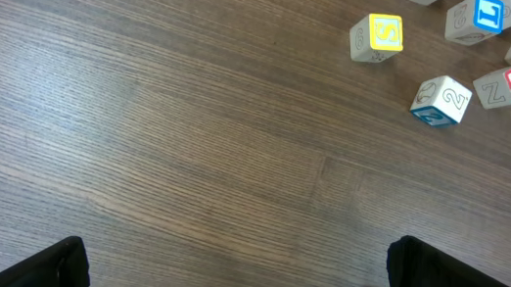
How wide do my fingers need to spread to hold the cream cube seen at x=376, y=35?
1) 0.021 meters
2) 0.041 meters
2) 0.041 meters

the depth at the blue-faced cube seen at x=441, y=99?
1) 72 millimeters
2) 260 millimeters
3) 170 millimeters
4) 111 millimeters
2) 260 millimeters

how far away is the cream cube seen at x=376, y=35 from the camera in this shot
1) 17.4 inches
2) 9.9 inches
2) 9.9 inches

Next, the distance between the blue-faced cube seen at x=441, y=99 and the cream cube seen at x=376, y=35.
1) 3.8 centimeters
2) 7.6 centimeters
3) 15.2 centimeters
2) 7.6 centimeters

